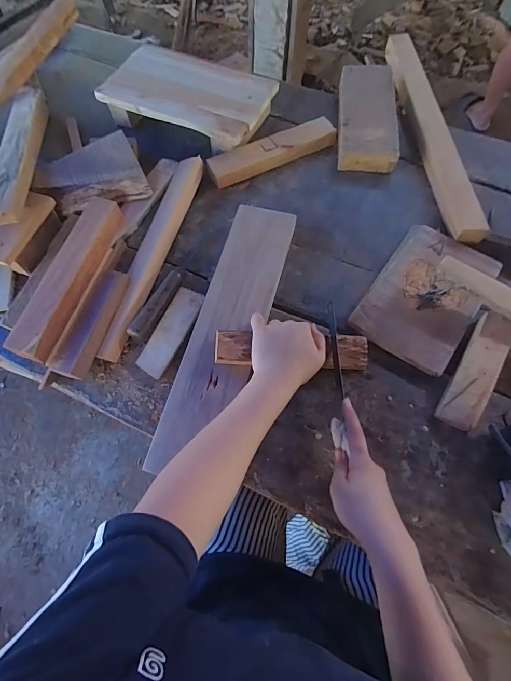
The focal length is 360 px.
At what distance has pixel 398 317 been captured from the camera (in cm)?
55.6

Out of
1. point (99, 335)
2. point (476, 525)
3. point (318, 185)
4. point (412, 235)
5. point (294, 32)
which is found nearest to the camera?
point (476, 525)

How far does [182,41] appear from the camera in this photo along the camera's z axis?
1.93 meters

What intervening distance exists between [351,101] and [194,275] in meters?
0.50

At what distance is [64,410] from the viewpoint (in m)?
1.22

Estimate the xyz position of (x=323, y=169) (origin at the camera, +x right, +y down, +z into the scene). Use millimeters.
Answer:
(131, -331, 710)

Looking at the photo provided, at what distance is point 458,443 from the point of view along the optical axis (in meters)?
0.50

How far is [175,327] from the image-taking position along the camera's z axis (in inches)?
22.33

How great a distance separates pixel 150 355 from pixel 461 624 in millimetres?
1160

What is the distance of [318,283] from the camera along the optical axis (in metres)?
0.60

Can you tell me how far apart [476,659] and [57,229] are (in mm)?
1470

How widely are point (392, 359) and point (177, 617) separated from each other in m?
0.43

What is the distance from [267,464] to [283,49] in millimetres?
1919

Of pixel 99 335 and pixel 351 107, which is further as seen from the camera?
pixel 351 107

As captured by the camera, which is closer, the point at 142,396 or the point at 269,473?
the point at 269,473

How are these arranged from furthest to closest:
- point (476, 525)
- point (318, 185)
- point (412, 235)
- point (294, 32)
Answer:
point (294, 32)
point (318, 185)
point (412, 235)
point (476, 525)

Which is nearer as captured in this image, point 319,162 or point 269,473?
point 269,473

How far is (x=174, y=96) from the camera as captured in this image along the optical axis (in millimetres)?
710

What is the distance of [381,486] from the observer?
0.41 meters

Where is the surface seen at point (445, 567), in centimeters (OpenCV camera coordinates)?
(23.4, 28.0, 44.8)

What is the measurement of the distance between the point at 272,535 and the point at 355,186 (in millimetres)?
638

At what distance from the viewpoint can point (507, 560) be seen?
44.7 cm

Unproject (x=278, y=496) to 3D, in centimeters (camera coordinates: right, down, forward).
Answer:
(3.1, 20.9, 47.7)
